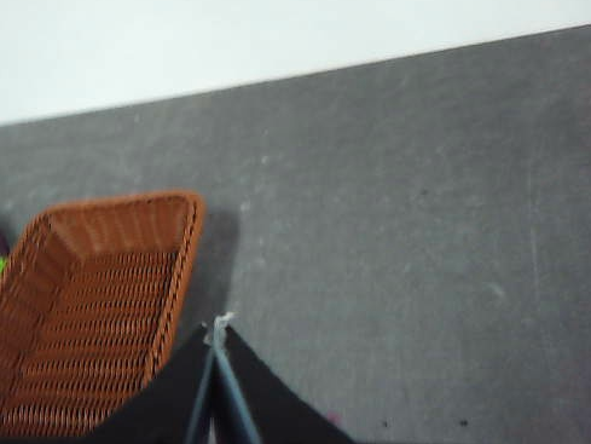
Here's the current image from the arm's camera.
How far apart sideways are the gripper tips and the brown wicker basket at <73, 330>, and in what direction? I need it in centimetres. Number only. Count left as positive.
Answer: +14.1
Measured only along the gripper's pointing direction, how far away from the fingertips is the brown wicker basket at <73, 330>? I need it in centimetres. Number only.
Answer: 33.8
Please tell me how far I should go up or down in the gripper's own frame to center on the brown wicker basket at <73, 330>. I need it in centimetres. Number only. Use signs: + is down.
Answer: +20.5
